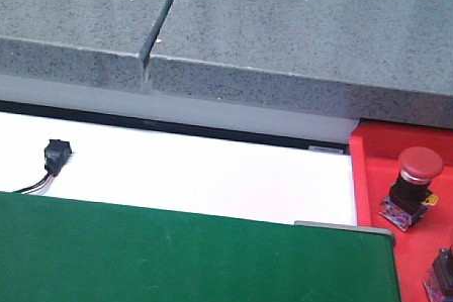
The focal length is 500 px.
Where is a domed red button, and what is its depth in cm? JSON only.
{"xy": [421, 163], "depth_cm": 42.8}
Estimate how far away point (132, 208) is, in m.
0.375
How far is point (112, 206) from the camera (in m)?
0.374
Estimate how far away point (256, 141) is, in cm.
55.4
